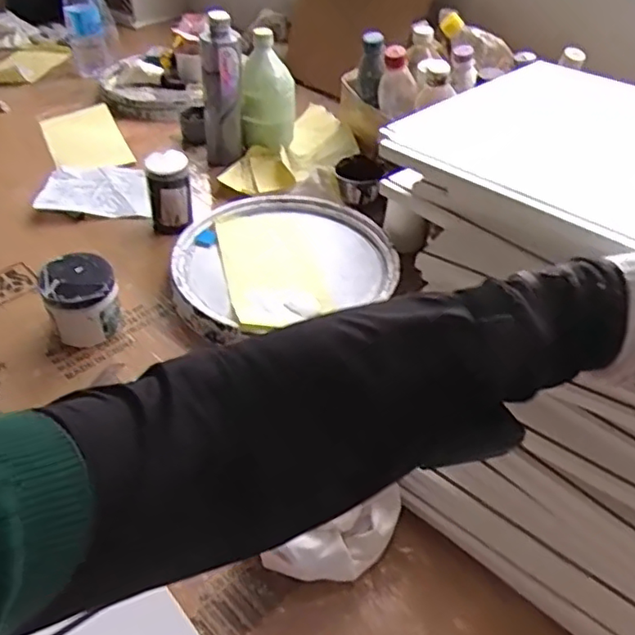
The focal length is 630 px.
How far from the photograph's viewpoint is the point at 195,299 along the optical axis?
2.439ft

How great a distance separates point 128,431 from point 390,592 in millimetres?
347

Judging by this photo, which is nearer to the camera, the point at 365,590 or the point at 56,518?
the point at 56,518

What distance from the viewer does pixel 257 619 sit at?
0.51 metres

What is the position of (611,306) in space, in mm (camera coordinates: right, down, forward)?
(170, -6, 364)

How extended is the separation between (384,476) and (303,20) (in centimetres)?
98.8

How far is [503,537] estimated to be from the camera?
0.54m

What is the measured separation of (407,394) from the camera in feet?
1.11

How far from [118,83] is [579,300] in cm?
94.6

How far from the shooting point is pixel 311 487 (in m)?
0.32

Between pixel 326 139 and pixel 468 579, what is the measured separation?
2.301 feet

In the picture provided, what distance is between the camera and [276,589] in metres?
0.52

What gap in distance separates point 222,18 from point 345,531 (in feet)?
2.12

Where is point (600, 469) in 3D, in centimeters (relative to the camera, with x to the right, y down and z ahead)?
(22.4, 12.0, 49.9)

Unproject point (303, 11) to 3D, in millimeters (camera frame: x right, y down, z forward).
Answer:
(-25, -532, 1091)

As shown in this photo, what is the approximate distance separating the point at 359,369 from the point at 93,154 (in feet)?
2.54

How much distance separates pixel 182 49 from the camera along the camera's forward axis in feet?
3.58

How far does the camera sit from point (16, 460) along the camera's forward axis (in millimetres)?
221

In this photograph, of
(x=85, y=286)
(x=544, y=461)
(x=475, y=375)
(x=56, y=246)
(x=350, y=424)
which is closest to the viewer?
(x=350, y=424)

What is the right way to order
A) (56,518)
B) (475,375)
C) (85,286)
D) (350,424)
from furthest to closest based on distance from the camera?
(85,286) → (475,375) → (350,424) → (56,518)

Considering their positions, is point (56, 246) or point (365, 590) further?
point (56, 246)

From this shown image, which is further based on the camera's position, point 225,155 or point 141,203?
point 225,155

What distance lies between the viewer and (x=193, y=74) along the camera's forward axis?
1063 millimetres
